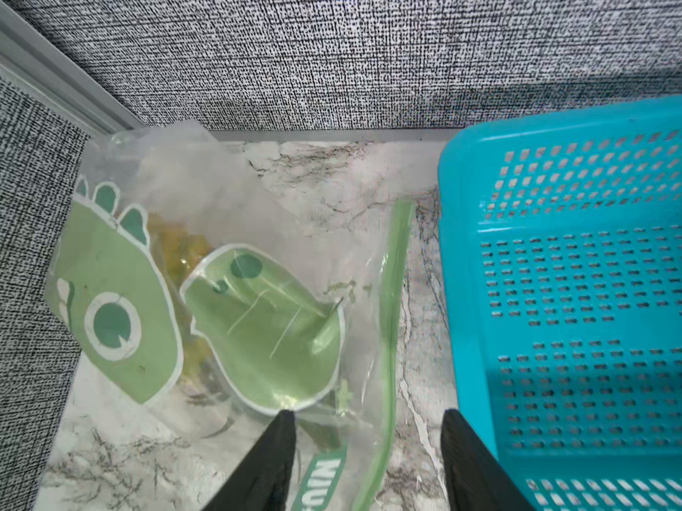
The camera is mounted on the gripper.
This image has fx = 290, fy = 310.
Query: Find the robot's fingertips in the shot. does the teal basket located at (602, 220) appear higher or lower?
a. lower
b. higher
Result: b
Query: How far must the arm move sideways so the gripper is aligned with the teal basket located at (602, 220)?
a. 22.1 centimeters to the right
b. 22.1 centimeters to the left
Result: a
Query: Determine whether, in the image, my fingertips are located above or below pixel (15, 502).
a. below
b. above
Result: b
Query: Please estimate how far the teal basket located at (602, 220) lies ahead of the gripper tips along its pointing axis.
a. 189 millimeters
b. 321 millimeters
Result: a
